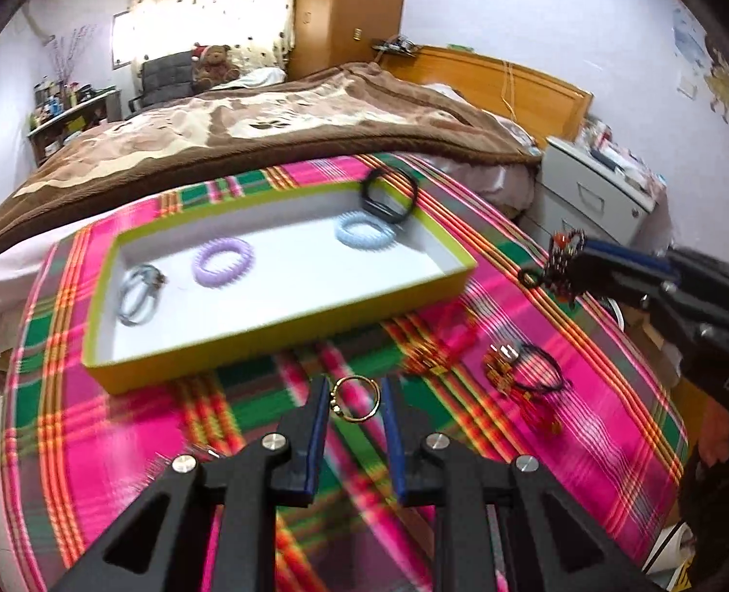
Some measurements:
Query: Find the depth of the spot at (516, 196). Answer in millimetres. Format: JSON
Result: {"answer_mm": 791}
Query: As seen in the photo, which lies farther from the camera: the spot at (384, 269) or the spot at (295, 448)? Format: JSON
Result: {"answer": "spot at (384, 269)"}
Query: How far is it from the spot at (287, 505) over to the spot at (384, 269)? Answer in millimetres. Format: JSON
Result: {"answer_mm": 200}
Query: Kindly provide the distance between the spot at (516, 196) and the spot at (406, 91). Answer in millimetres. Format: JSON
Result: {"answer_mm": 786}
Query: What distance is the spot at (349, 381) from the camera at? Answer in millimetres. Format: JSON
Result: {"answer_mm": 171}
